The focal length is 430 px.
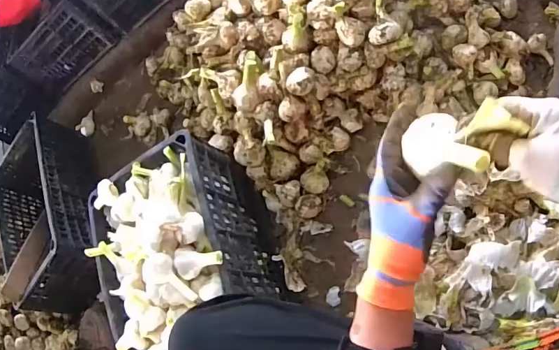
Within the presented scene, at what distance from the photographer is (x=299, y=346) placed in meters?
0.381

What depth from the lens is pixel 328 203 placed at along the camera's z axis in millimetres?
794

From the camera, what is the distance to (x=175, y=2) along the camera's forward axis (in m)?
1.035

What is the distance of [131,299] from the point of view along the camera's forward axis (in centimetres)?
64.5

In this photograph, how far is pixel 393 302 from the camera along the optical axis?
35.6 centimetres

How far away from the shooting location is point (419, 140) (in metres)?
0.360

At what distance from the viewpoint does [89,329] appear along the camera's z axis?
3.252 ft

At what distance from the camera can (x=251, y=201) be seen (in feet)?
2.759
